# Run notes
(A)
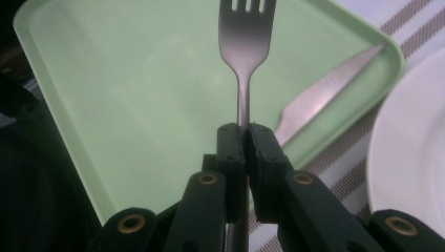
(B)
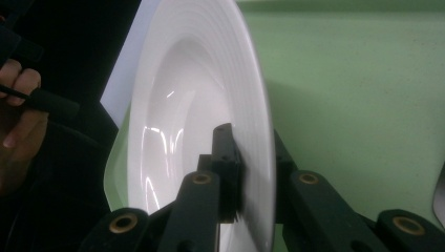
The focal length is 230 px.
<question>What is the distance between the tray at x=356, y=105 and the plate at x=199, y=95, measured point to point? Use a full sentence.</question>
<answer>As the crow flies, the tray at x=356, y=105 to the plate at x=199, y=95 is 10.2 centimeters.</answer>
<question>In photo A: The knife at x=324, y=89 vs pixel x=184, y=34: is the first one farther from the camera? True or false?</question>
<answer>false</answer>
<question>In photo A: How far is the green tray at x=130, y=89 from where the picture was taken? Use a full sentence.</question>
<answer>The green tray at x=130, y=89 lies at roughly 23.1 centimeters from the camera.</answer>
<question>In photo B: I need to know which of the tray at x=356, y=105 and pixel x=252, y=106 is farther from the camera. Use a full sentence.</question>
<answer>Out of the tray at x=356, y=105 and pixel x=252, y=106, the one further from the camera is the tray at x=356, y=105.</answer>
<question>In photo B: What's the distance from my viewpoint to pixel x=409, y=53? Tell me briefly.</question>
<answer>In camera coordinates, pixel x=409, y=53 has a depth of 10.8 centimeters.</answer>
